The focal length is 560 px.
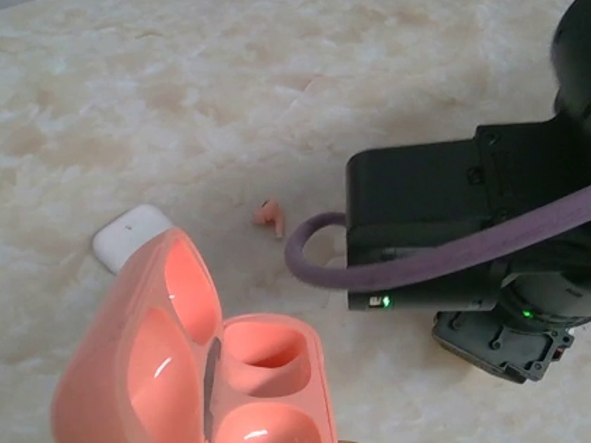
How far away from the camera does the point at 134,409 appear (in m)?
0.059

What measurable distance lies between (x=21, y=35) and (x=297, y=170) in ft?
1.077

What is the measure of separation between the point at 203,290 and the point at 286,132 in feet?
1.350

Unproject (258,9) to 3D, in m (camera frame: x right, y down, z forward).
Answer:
(-0.041, -0.227, 0.613)

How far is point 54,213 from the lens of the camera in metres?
0.436

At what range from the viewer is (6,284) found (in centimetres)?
39.5

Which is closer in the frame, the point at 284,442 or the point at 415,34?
the point at 284,442

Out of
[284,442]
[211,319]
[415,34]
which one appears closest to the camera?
[284,442]

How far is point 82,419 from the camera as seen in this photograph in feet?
0.191

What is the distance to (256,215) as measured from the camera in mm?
441

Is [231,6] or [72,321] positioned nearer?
[72,321]

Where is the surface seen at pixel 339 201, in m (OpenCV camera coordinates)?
(0.036, -0.015, 0.463)

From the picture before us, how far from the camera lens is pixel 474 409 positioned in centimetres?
36.5

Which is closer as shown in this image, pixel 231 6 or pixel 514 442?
pixel 514 442

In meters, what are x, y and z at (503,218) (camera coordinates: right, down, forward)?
(0.070, -0.001, 0.193)

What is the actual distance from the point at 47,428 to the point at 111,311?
31.9 centimetres

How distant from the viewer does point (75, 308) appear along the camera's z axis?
38.7 cm

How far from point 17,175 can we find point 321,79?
29.2 centimetres

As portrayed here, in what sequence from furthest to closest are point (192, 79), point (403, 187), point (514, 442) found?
point (192, 79) > point (514, 442) > point (403, 187)

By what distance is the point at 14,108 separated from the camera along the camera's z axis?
0.503 m

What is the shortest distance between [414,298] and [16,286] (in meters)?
0.308

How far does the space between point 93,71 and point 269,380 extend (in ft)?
1.680

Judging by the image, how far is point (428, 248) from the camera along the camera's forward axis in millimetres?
206
